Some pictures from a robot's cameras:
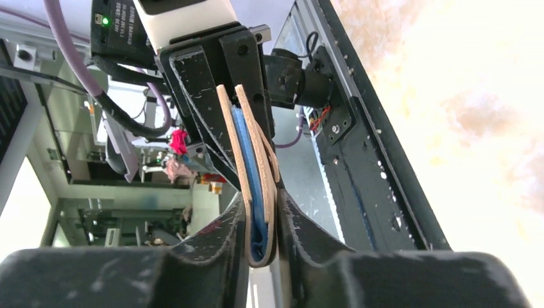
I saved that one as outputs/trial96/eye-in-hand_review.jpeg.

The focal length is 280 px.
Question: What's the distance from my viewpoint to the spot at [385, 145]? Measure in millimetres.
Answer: About 383 millimetres.

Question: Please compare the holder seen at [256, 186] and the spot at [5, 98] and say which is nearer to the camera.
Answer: The holder seen at [256, 186].

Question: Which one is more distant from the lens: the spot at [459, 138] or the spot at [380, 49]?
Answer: The spot at [380, 49].

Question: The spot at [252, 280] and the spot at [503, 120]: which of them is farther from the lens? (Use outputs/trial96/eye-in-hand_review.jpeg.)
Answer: The spot at [252, 280].

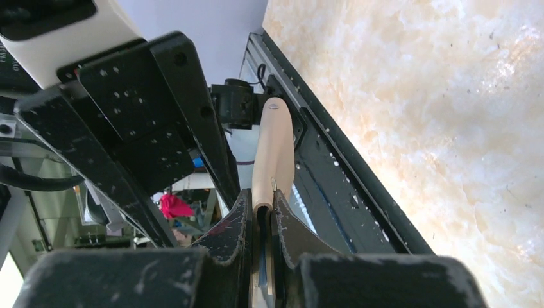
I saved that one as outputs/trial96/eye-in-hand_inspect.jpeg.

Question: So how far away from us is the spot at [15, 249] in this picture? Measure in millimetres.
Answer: About 3797 millimetres.

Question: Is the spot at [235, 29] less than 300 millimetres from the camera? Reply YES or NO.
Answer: NO.

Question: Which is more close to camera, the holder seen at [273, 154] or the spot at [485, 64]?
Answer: The holder seen at [273, 154].

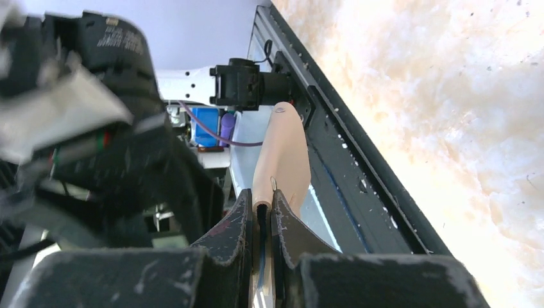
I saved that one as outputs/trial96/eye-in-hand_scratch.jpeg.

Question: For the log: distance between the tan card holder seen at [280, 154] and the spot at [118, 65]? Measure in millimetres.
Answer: About 125 millimetres.

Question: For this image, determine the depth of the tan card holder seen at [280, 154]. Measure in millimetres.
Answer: About 147 millimetres.

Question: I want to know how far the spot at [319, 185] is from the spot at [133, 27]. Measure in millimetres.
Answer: About 339 millimetres.

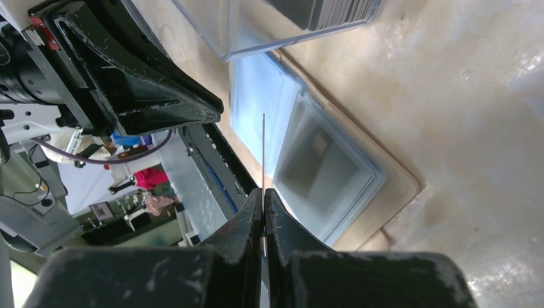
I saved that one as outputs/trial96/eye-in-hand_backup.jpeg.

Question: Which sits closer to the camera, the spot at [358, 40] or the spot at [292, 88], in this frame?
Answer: The spot at [358, 40].

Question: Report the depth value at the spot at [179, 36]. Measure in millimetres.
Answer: About 324 millimetres.

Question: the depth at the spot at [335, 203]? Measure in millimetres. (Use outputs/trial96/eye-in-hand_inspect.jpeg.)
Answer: About 413 millimetres.

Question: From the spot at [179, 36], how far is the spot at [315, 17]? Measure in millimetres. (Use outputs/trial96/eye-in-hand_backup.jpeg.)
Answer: About 280 millimetres.

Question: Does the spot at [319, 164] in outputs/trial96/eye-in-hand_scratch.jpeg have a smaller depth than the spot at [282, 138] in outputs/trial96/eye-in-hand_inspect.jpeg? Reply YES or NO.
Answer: NO.

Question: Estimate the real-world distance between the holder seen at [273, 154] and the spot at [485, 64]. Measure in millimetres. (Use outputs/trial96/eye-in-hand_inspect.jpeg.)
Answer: About 213 millimetres.

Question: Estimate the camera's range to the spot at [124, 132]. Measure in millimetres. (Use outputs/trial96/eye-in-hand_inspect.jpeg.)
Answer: About 152 millimetres.

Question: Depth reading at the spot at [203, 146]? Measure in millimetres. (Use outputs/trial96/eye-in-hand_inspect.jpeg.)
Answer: About 160 millimetres.

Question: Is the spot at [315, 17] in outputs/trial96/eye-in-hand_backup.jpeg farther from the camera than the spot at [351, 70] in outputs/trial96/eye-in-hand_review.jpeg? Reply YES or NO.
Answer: NO.

